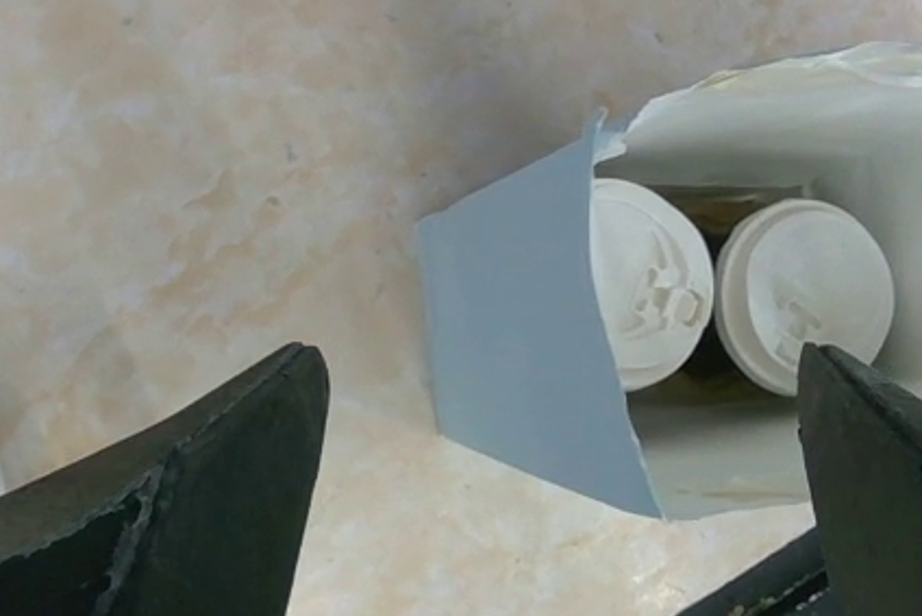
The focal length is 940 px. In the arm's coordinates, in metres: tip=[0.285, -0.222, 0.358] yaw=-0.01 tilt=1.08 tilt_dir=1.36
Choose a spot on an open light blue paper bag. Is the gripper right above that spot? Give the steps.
Open light blue paper bag: pixel (514, 334)
Going straight down, the gripper lands at: (317, 394)
Gap right in the picture ~ 0.051 m
Gap up in the picture ~ 0.021 m
Picture right, in the arm's axes = (cos(yaw), sin(yaw)) = (cos(-0.01), sin(-0.01)) = (1.000, -0.010)
Picture up, in the arm's axes = (-sin(yaw), cos(yaw)) = (0.010, 1.000)
Move = gap right * picture right + gap up * picture up = 0.051 * (1.000, -0.010) + 0.021 * (0.010, 1.000) = (0.051, 0.020) m
New position = tip + move = (0.285, -0.222) + (0.051, 0.020) = (0.336, -0.202) m
Length of the move = sqrt(0.051**2 + 0.020**2) = 0.055 m
Lined up (within 0.02 m)? 0.055 >= 0.02, so no
